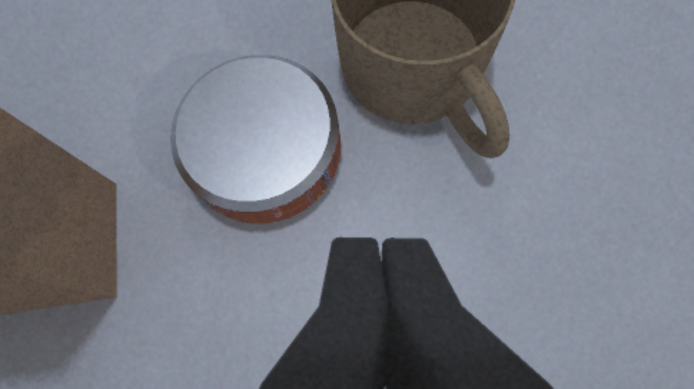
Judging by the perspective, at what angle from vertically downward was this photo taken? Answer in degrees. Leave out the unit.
16
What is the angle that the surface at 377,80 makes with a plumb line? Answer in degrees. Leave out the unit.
1
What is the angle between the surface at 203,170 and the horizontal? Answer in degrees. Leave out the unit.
0
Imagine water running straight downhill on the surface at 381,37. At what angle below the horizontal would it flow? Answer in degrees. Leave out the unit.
0
